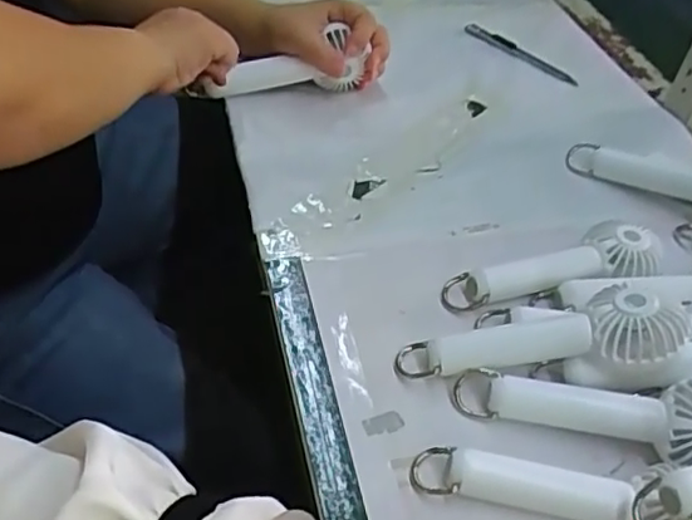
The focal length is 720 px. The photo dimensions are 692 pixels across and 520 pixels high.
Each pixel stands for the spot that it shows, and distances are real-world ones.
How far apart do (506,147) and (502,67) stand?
0.14 meters

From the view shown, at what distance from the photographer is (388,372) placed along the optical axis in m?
0.44

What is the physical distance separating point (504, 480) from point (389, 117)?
1.201 feet

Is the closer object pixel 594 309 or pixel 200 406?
pixel 594 309

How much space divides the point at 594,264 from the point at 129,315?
0.42 m

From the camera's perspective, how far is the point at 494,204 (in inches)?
22.54

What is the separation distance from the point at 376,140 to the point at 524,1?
0.37 meters

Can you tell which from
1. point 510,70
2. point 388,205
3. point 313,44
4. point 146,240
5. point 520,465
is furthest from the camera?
point 146,240

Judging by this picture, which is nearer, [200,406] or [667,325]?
[667,325]

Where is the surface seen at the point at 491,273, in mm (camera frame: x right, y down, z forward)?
(98, 9, 484)

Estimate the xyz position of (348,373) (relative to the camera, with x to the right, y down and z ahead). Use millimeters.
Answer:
(2, 69, 433)

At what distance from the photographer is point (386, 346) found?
45.5 cm

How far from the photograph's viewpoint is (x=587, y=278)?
0.49m

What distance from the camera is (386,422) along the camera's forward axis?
0.41 m

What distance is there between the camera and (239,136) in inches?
24.40

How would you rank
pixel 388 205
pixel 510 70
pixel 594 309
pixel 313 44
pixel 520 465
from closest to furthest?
pixel 520 465
pixel 594 309
pixel 388 205
pixel 313 44
pixel 510 70

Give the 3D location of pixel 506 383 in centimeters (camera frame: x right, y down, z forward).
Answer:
(9.4, 7.2, 41.9)

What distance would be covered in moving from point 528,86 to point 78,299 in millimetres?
471

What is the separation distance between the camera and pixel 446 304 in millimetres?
484

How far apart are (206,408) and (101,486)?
46.3 centimetres

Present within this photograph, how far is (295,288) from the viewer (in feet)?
1.60

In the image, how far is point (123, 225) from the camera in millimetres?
852

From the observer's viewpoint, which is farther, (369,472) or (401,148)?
(401,148)
